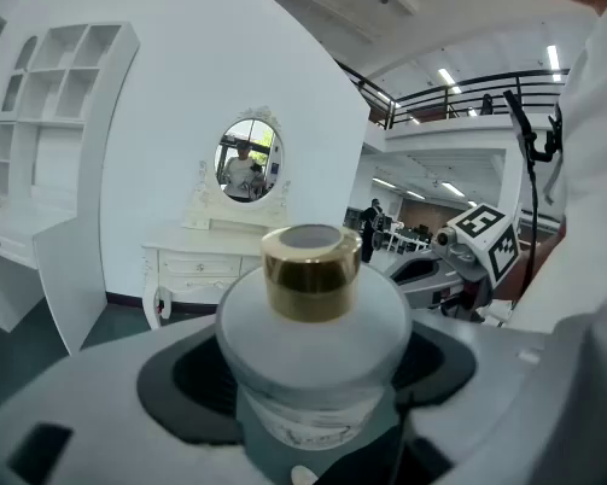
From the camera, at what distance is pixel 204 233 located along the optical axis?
1.024 metres

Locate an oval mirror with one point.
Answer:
(249, 159)

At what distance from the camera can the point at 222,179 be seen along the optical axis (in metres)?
1.137

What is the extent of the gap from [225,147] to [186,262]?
2.562 ft

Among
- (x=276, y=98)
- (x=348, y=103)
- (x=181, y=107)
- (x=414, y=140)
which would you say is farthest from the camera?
(x=414, y=140)

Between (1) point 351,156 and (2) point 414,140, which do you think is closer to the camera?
(1) point 351,156

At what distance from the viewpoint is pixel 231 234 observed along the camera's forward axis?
1115mm

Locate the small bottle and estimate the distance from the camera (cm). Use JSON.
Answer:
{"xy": [313, 339], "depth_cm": 7.9}

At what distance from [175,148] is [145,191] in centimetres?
34.9

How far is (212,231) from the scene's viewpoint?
1092 mm

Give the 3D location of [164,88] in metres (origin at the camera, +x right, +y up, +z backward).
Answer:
(-0.919, 0.989, -0.779)

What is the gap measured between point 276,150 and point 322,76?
0.763m

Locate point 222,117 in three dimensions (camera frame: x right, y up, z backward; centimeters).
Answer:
(-54.2, 82.2, -99.2)

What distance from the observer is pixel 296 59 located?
1.006m

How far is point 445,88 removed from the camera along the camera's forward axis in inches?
82.55

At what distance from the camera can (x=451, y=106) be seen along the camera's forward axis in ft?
7.352

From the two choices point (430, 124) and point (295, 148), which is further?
point (430, 124)

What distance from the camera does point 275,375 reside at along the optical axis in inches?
2.70

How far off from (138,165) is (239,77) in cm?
90.8
